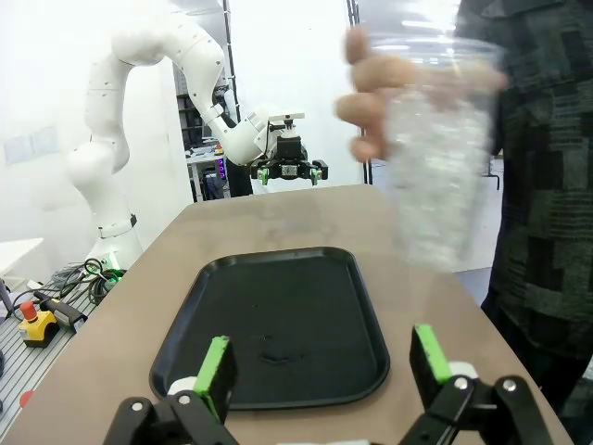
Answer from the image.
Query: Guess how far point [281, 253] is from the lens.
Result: 59.7 cm.
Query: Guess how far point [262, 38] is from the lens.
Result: 207.1 cm.
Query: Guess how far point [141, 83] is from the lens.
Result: 156.9 cm.
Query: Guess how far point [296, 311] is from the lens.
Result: 45.1 cm.
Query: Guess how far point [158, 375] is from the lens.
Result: 33.6 cm.
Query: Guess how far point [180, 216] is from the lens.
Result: 89.4 cm.
